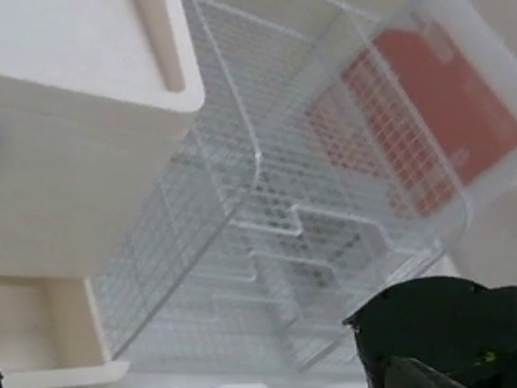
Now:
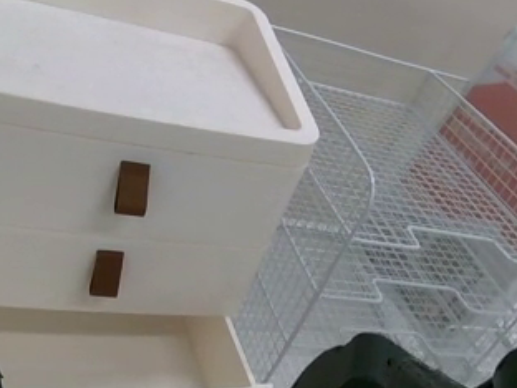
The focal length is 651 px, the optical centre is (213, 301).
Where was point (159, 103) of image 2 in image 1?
[12, 41]
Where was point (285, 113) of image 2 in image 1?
[169, 66]
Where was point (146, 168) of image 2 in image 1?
out of view
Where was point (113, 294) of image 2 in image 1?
out of view
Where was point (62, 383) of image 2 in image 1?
out of view
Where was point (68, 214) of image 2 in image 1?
out of view
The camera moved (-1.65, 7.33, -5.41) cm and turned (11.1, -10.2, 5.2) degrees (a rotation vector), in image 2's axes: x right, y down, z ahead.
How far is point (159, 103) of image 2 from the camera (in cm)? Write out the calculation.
Match in image 1: (12, 41)
Lens distortion: small
With the camera's turn undone = (12, 41) rotated by (-11.1, 10.2, -5.2) degrees = (126, 198)
Shift in y = 198 - 103 = 95 px
Pixels from centre = 198 - 301 = -103 px
Depth = (focal length * move down - pixels from centre * move ahead) / shift = (651 * 7.33 - (-103) * (-5.41)) / 95 = (4771.83 - 557.23) / 95 = 4214.6 / 95 = 44.4 cm
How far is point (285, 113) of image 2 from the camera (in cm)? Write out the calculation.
Match in image 1: (169, 66)
Lens distortion: small
With the camera's turn undone = (169, 66) rotated by (-11.1, 10.2, -5.2) degrees = (270, 200)
Shift in y = 200 - 113 = 87 px
Pixels from centre = 200 - 301 = -101 px
Depth = (focal length * move down - pixels from centre * move ahead) / shift = (651 * 7.33 - (-101) * (-5.41)) / 87 = (4771.83 - 546.41) / 87 = 4225.42 / 87 = 48.6 cm
